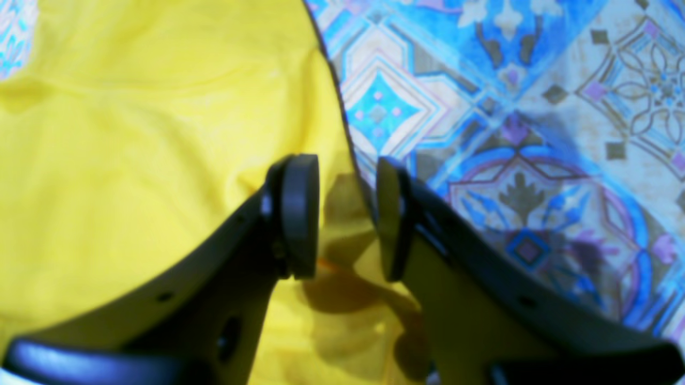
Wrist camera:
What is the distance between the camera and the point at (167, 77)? 0.18 m
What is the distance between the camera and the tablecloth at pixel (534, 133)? 0.13 m
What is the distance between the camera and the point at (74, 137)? 0.19 m
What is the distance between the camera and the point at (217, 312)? 0.06 m
